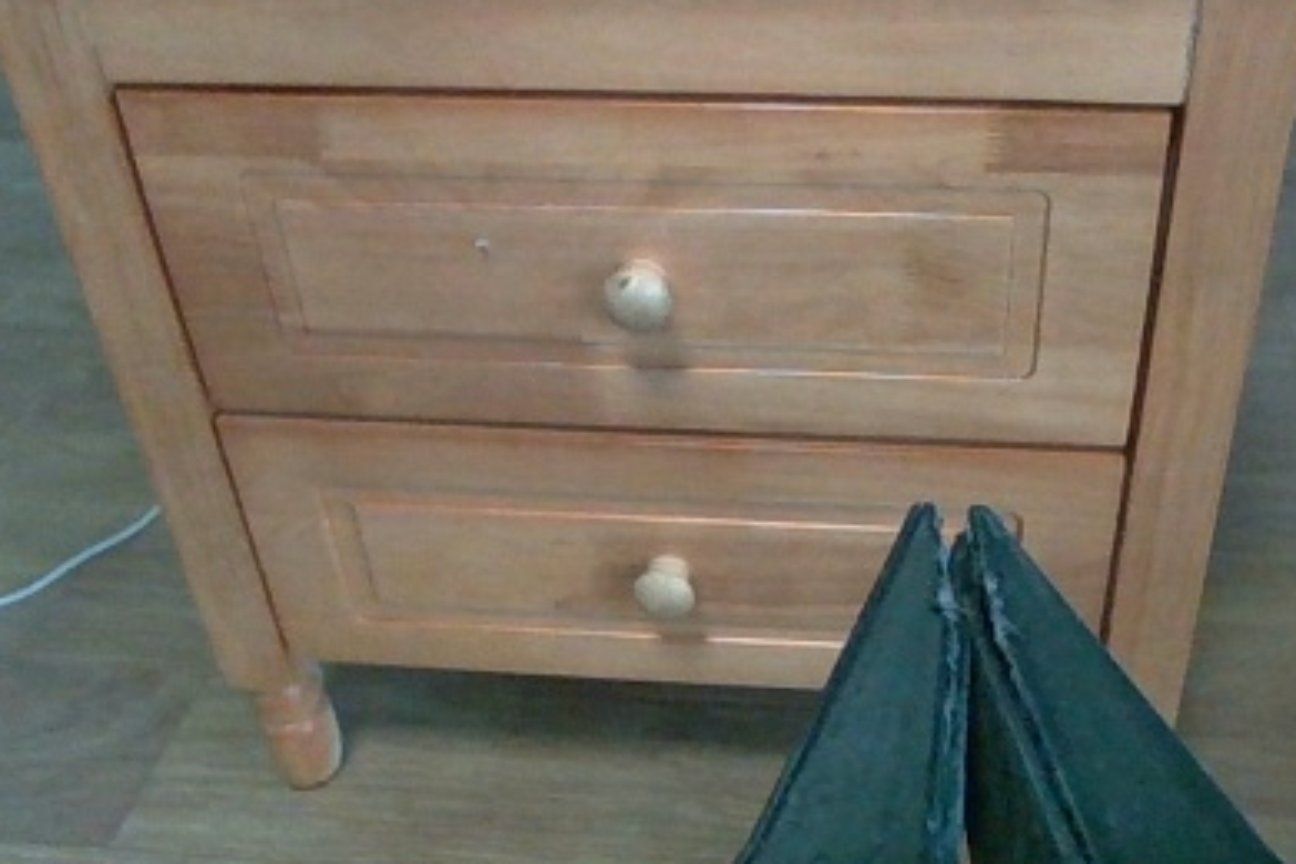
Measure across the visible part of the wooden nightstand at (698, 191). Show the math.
Real size ≈ 44.9 cm
Edges: (70, 245), (1285, 142)
Size in pixels = √((1285 - 70)² + (245 - 142)²) = 1219 px
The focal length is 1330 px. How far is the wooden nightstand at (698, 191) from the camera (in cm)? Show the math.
Distance from the camera = focal length · real size / size in pixels = 1330 · 44.9 / 1219 = 49.0 cm
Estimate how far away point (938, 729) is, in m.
0.075
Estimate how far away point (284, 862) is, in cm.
65.4
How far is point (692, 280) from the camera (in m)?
0.492
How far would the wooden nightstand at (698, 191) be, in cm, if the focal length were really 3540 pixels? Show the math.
Distance from the camera = focal length · real size / size in pixels = 3540 · 44.9 / 1219 = 130.4 cm
